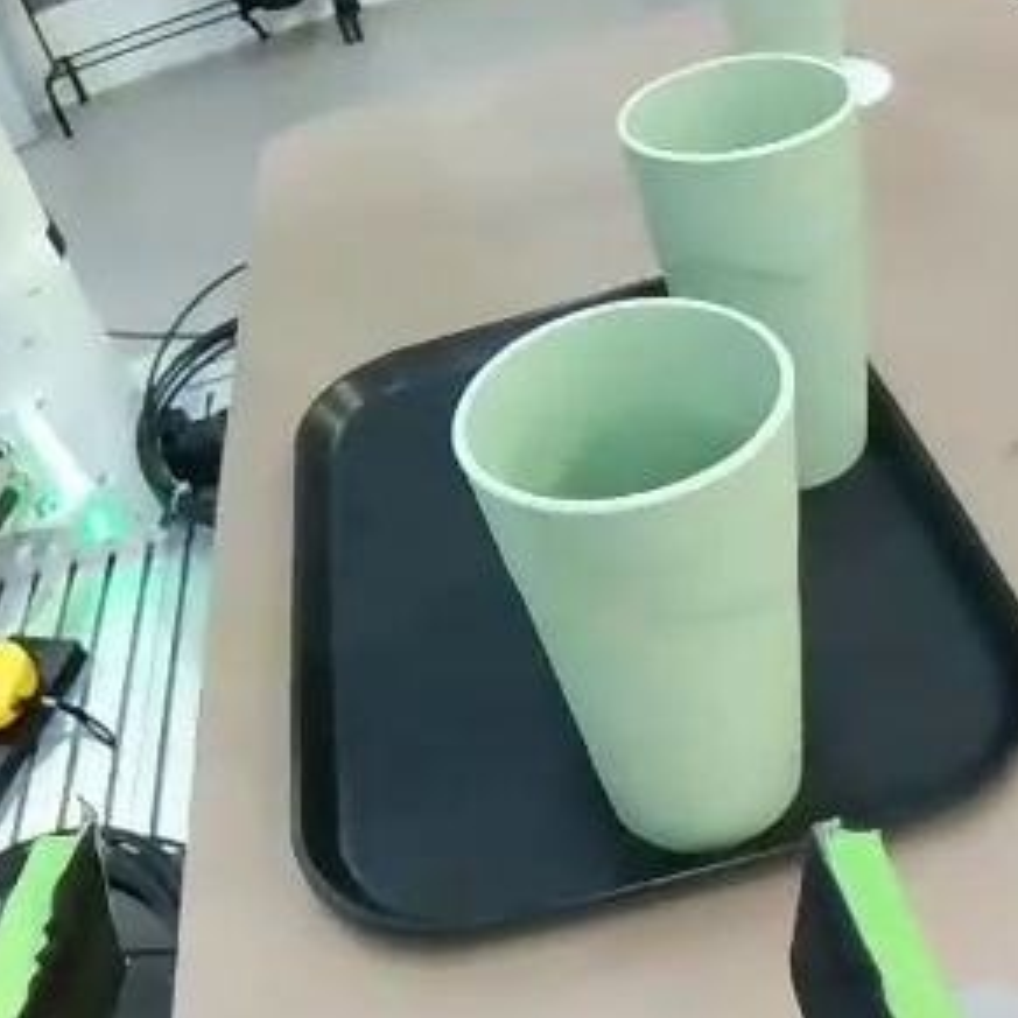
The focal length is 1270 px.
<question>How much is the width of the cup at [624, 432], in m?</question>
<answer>Approx. 0.073 m.</answer>
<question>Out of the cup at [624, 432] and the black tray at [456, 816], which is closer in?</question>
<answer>The cup.</answer>
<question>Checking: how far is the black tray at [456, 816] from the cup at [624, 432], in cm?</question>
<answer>Approx. 15.2 cm.</answer>
